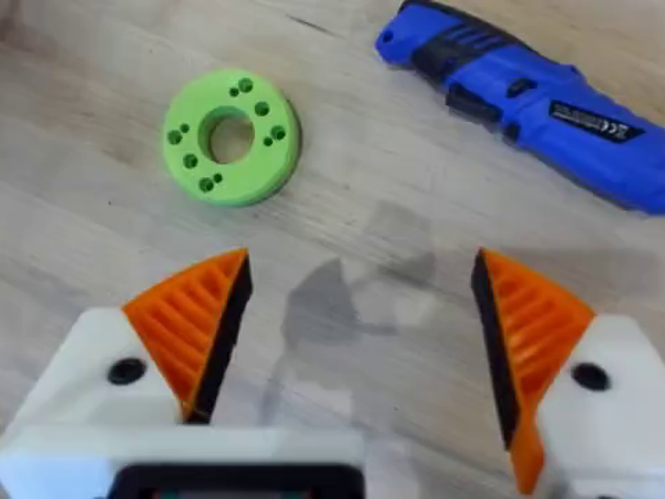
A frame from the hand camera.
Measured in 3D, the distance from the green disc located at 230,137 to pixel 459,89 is 154mm.
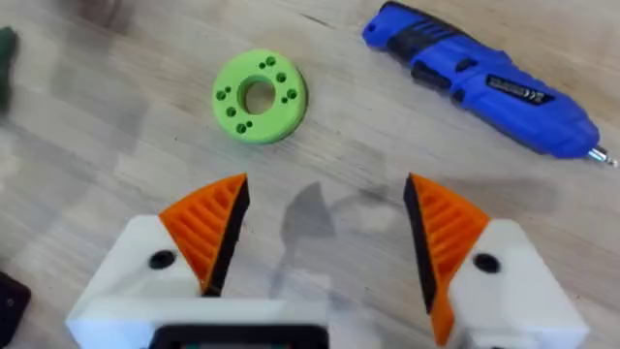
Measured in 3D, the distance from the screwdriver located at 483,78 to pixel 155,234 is 249mm.
